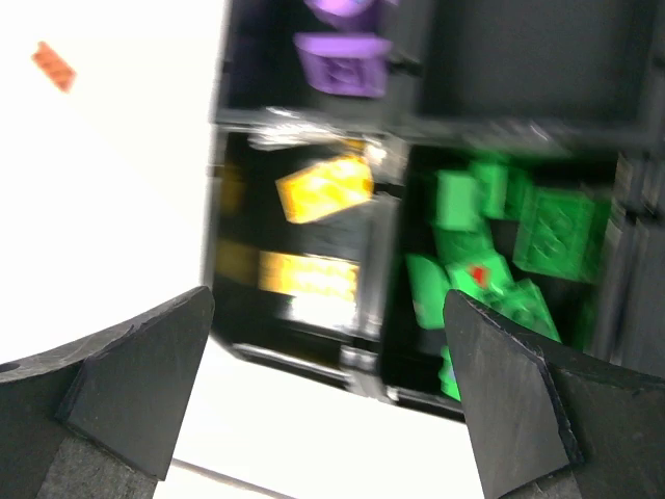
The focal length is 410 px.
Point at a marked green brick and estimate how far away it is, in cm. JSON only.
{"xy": [455, 244], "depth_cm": 26.9}
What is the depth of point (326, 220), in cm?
31.7
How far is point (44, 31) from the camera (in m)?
0.42
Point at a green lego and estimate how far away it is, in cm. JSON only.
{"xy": [430, 285], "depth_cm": 26.1}
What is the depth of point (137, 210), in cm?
39.0
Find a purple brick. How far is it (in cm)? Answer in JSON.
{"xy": [345, 64], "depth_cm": 26.8}
